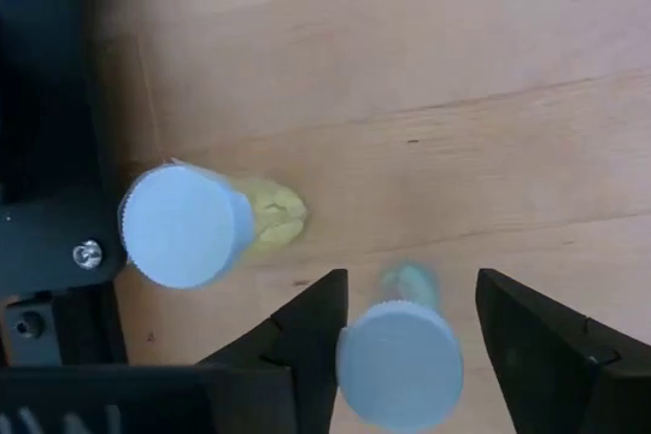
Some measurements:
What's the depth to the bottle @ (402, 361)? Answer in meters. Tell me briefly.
I'd estimate 0.077 m.

